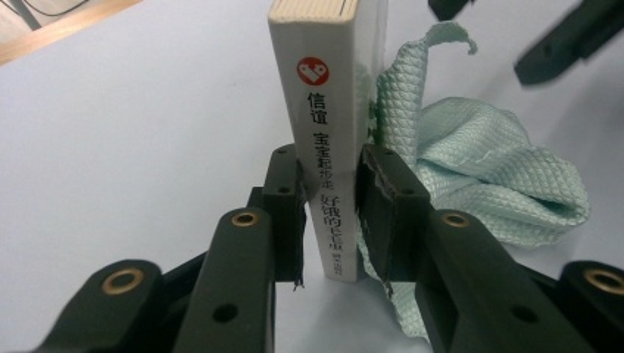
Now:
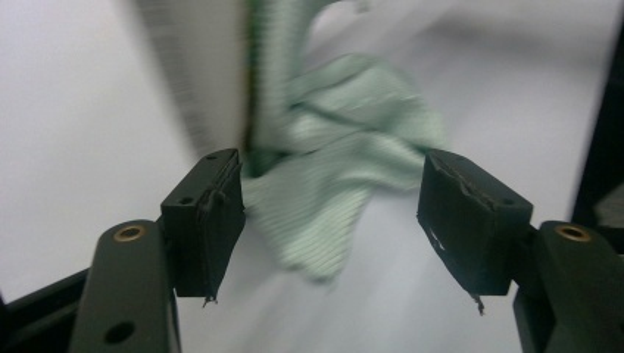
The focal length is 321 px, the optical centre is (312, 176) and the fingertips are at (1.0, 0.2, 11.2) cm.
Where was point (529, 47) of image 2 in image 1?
out of view
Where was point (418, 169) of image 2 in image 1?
[547, 226]
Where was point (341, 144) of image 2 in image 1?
[456, 197]
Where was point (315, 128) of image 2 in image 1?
[433, 181]
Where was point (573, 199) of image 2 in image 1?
out of view
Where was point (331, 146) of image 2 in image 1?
[446, 201]
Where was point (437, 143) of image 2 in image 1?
[574, 201]
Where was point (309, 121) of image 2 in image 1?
[428, 175]
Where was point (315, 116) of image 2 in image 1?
[430, 171]
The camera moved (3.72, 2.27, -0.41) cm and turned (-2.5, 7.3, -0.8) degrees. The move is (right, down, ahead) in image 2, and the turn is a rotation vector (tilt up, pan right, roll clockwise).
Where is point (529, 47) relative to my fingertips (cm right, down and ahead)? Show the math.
Same point in image 1: out of view, so can't triangulate
Estimated depth: about 26.8 cm
Right of the camera: about 18.3 cm
Down from the camera: about -10.9 cm
From the fingertips = (right, down, depth) - fingertips = (18.3, -10.9, 26.8) - (1.0, 0.2, 11.2) = (17.3, -11.1, 15.6) cm
If I closed now, would that point be between the fingertips? no
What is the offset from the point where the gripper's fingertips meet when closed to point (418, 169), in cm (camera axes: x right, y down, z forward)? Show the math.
Same point in image 1: (547, 226)
Lens distortion: small
Corrected for the turn = (547, 226) rotated by (2.5, -7.3, 0.8) degrees = (488, 211)
Disparity in x = 488 - 418 = 70 px
Pixels from centre = 488 - 312 = 176 px
Depth = (focal length * move right - pixels from centre * move ahead) / disparity = (321 * 3.72 - 176 * (-0.41)) / 70 = (1194.12 - (-72.16)) / 70 = 1266.28 / 70 = 18.1 cm
Right of the camera = (x - centre x) * depth / focal length = (418 - 312) * 18.1 / 321 = 6.0 cm
Down from the camera = (y - centre y) * depth / focal length = (169 - 176) * 18.1 / 321 = -0.4 cm
From the fingertips = (right, down, depth) - fingertips = (6.0, -0.4, 18.1) - (1.0, 0.2, 11.2) = (5.0, -0.6, 6.9) cm
If I closed now, would that point be between the fingertips? no
